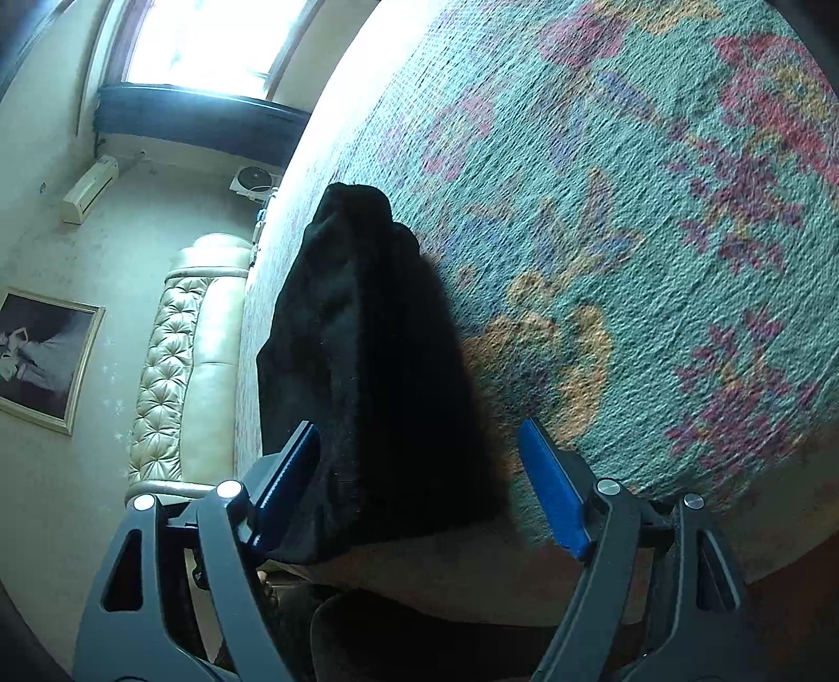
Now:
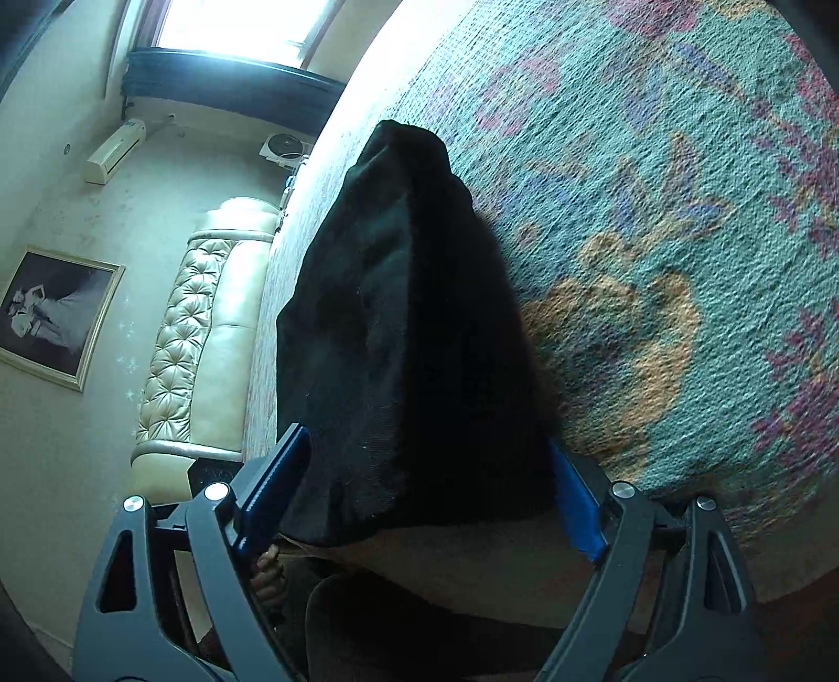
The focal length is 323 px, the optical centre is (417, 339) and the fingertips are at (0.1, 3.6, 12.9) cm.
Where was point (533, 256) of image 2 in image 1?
[470, 296]
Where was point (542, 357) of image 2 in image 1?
[482, 386]
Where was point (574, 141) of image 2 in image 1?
[504, 183]
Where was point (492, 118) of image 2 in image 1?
[436, 161]
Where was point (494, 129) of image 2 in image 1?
[437, 173]
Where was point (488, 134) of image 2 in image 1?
[433, 178]
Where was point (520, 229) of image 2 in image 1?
[460, 271]
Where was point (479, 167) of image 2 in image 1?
[425, 211]
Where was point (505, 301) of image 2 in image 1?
[449, 338]
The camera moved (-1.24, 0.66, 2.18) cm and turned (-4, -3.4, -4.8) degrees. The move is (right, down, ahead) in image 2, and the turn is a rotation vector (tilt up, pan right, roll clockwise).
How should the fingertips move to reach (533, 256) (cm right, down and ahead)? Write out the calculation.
Match in image 1: (470, 296)
Lens distortion: too large to triangulate
Depth by eye ≈ 12.9 cm
Right of the camera ≈ 4.9 cm
Down from the camera ≈ -3.5 cm
From the fingertips = (right, down, depth) - fingertips = (4.9, -3.5, 12.9) - (0.1, 3.6, 12.9) = (4.8, -7.1, 0.0) cm
Between the fingers? no
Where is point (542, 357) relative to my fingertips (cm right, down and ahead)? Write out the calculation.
Match in image 1: (482, 386)
Lens distortion: too large to triangulate
Depth by eye ≈ 11.8 cm
Right of the camera ≈ 4.8 cm
Down from the camera ≈ 0.7 cm
From the fingertips = (right, down, depth) - fingertips = (4.8, 0.7, 11.8) - (0.1, 3.6, 12.9) = (4.7, -2.9, -1.1) cm
Between the fingers? no
